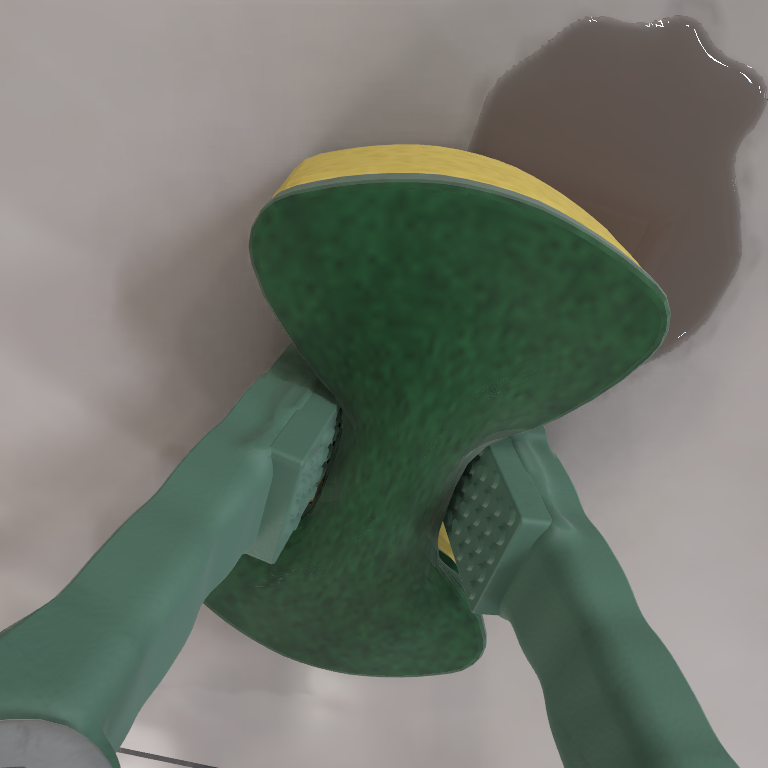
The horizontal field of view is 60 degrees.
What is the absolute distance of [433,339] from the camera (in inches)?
3.89

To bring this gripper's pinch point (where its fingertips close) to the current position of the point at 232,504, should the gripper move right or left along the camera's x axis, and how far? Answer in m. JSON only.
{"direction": "left", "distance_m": 0.023}

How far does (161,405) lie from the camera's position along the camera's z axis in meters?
0.147

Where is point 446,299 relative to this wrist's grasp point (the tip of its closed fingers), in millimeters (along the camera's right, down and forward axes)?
(6, -17, -40)

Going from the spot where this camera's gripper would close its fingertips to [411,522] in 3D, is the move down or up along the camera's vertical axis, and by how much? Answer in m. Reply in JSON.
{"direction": "down", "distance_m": 0.019}

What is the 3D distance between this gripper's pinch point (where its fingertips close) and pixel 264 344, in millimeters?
31

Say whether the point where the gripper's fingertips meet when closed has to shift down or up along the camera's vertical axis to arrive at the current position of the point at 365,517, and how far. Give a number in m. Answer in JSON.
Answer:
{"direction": "down", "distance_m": 0.018}

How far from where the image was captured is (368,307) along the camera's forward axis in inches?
3.84

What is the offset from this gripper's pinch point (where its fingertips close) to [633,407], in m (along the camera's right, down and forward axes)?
(0.050, 0.000, 0.006)

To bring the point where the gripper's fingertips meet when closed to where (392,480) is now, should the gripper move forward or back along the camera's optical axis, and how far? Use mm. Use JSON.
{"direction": "back", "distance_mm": 25}

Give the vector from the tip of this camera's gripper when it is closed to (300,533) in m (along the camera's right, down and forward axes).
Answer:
(-0.018, 0.022, -0.014)

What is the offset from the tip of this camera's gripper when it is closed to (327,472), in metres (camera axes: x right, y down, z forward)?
(-0.013, 0.011, -0.016)

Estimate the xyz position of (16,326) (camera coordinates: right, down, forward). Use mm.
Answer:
(-76, -12, 139)

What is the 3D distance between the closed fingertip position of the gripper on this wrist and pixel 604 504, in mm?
57

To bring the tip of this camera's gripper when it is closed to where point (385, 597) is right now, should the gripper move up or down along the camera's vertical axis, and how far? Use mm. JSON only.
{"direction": "down", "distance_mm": 35}

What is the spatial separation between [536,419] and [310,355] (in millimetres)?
38

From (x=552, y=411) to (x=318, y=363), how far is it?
0.125 feet

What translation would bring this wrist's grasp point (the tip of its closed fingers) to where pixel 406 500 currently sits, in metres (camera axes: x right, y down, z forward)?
(0.001, 0.015, -0.023)

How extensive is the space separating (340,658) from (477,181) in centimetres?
9.6

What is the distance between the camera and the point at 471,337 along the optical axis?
0.098m
